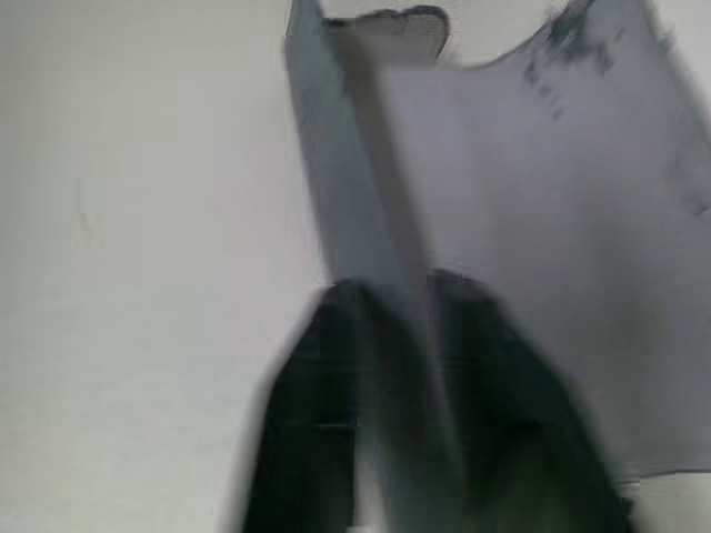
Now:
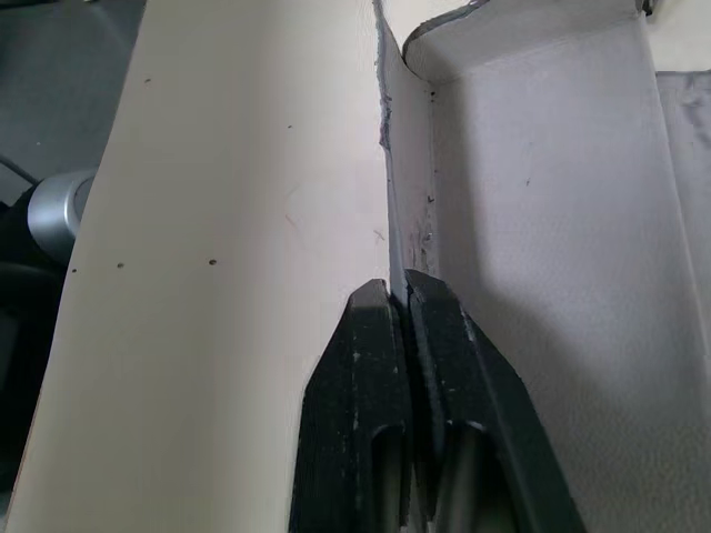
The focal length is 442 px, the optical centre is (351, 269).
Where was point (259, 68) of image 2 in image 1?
out of view
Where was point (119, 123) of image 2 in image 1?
out of view
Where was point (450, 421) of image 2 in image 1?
on the gripper
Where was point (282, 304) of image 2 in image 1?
out of view
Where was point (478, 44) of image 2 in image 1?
out of view
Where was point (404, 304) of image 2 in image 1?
on the gripper
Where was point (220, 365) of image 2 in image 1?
out of view
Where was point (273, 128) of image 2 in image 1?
out of view
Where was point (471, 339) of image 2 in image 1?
on the gripper
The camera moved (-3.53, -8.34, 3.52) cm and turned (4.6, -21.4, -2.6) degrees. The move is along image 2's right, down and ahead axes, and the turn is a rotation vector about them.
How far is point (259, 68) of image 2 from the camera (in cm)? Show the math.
Match in image 1: out of view, so can't triangulate
Estimated depth ≈ 19.3 cm
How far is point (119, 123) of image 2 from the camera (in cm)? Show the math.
Match in image 1: out of view, so can't triangulate
Estimated depth ≈ 20.3 cm
